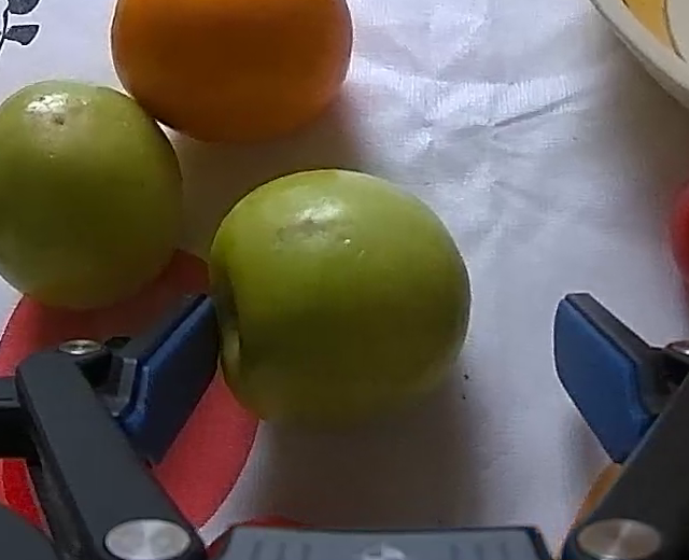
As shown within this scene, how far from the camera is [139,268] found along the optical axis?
18.5cm

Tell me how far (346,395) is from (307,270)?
0.02 metres

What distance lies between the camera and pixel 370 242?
0.13 metres

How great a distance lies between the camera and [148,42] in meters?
0.18

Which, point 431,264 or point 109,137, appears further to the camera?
point 109,137

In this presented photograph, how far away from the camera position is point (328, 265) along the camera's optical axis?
129mm

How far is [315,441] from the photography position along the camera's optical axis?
0.18 m

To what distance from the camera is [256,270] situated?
0.13 meters

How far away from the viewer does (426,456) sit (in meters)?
0.17

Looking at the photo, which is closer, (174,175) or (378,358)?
(378,358)

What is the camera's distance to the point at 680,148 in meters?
0.19

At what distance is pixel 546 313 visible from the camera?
0.18m

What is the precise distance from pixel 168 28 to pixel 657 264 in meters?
0.13

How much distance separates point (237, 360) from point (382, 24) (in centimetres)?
12.8

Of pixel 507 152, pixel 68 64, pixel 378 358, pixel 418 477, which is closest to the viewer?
pixel 378 358

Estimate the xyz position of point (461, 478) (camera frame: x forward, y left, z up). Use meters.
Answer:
(0.168, -0.024, -0.043)

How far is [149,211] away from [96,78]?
8.1 cm

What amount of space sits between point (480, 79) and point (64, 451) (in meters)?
0.17

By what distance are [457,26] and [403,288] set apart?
0.12 meters

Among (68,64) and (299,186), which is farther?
(68,64)

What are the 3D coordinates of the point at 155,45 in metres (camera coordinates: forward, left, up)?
(0.182, 0.046, 0.055)

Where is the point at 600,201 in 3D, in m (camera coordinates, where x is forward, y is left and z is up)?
(0.189, -0.062, 0.018)

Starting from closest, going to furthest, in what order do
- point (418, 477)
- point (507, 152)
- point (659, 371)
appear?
point (659, 371)
point (418, 477)
point (507, 152)
